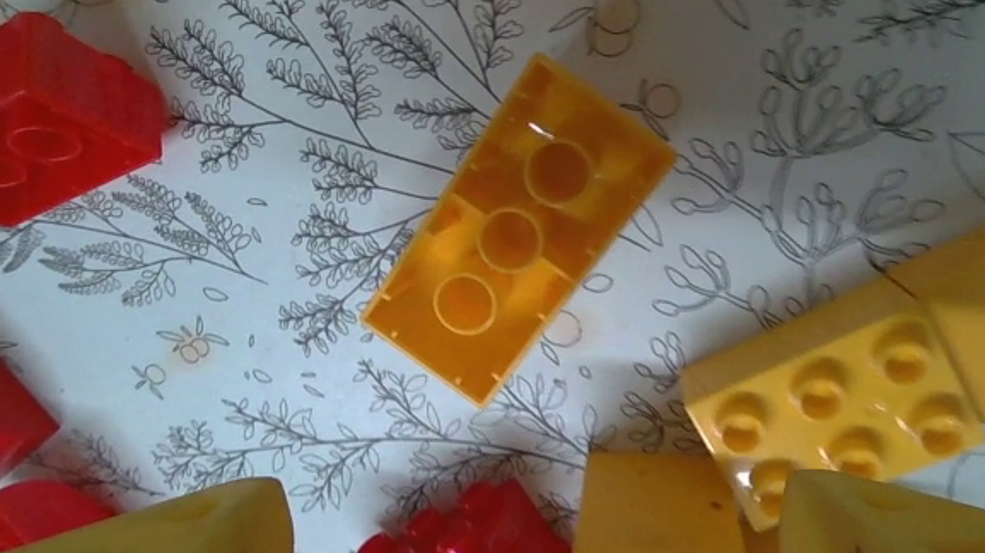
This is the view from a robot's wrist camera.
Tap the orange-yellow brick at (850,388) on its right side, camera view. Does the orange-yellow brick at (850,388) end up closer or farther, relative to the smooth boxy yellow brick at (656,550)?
Closer.
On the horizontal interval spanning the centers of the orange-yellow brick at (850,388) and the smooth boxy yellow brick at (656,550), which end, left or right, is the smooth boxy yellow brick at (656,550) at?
Left.
